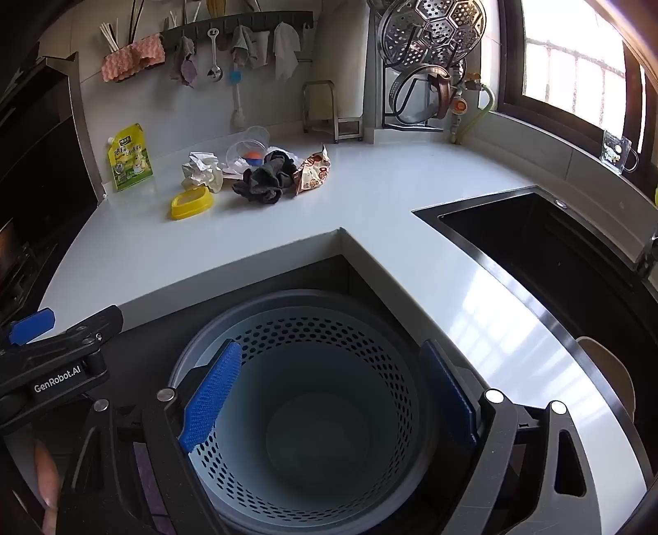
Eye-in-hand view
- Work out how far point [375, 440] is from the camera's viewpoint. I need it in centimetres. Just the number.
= 33.9
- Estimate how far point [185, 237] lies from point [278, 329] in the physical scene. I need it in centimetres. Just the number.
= 16.9
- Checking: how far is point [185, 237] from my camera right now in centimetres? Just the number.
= 27.6
